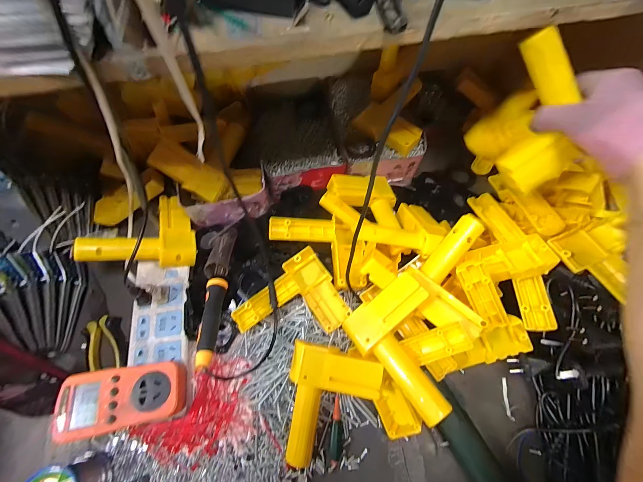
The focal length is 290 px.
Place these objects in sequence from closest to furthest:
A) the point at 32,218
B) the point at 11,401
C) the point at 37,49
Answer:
the point at 37,49 → the point at 11,401 → the point at 32,218

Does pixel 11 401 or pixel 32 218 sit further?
pixel 32 218

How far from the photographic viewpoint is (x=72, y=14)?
7.27 inches

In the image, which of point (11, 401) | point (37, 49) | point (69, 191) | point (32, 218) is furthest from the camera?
point (69, 191)

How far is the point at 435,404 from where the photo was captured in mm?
313

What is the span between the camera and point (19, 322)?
1.169 feet

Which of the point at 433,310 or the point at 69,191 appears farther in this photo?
the point at 69,191

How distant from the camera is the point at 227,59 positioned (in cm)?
23.0

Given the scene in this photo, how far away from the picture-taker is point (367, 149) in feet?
1.594

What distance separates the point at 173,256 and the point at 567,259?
1.728ft

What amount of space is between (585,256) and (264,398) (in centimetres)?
45.3

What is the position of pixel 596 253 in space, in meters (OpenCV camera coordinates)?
(0.343, 0.015, 0.357)

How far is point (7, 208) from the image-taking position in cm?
37.3

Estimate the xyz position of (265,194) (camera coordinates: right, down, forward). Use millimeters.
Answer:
(-88, -74, 454)

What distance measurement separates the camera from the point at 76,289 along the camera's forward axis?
43.5 cm

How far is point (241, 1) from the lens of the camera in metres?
0.237

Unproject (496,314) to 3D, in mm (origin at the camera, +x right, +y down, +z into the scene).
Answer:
(227, 95, 370)

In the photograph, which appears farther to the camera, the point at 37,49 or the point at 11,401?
the point at 11,401

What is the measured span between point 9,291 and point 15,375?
0.118m

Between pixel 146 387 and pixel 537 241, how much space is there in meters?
0.523

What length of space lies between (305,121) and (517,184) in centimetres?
37.4

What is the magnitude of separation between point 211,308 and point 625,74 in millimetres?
483

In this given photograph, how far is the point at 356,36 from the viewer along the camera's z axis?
241 millimetres
